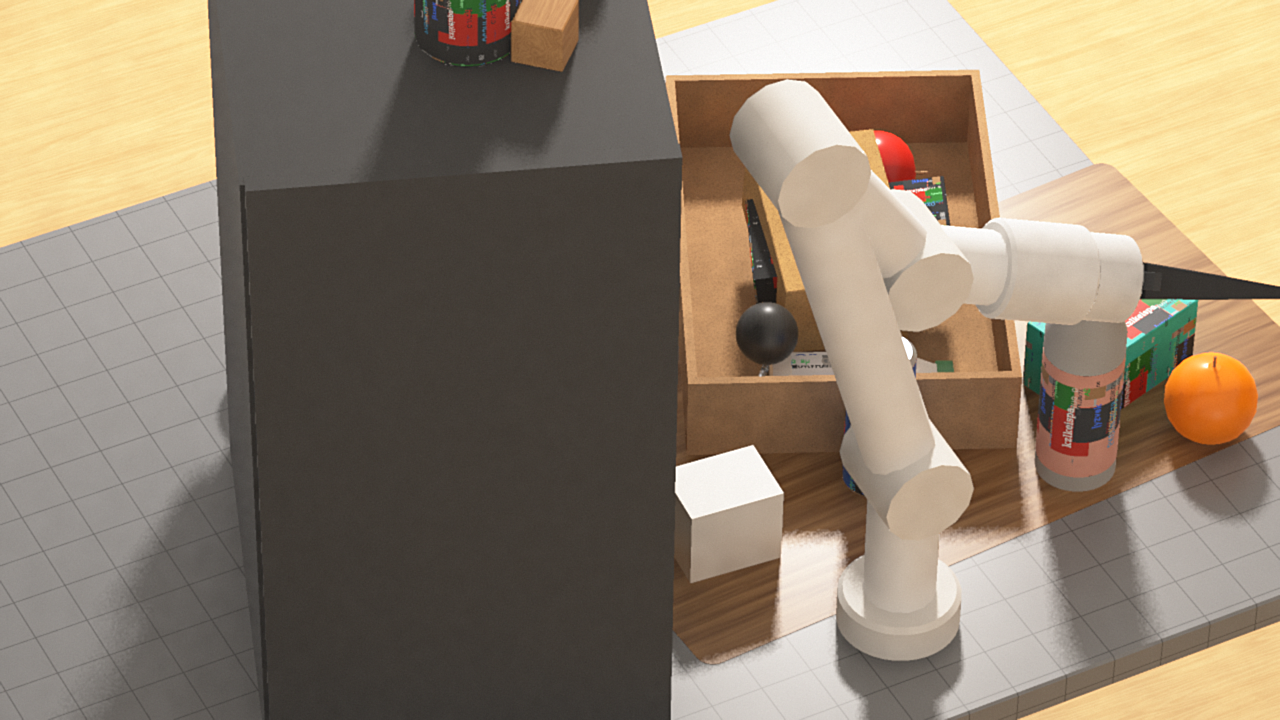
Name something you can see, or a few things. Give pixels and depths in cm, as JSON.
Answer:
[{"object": "ball", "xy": [766, 333], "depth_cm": 444.3}]

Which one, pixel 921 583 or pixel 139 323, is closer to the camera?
pixel 921 583

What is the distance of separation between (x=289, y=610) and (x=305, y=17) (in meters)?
0.44

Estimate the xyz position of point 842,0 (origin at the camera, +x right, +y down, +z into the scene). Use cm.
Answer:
(17.4, -30.9, 490.2)

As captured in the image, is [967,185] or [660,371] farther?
[967,185]

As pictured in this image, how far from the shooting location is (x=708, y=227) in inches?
183.90

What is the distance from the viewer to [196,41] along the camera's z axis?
19.337 feet

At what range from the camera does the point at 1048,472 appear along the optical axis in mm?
4444

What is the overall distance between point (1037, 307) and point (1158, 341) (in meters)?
0.35

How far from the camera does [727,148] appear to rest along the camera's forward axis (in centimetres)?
474.7

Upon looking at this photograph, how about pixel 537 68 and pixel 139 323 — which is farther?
pixel 139 323

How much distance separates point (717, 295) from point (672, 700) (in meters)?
0.46

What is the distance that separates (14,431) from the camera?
4.48m

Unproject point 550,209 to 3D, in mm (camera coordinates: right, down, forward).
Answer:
(-61, -103, 3892)

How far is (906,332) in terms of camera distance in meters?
4.54

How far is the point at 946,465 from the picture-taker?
13.736 ft

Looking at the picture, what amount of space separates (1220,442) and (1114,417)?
0.349 feet

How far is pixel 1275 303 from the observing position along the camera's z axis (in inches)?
220.72
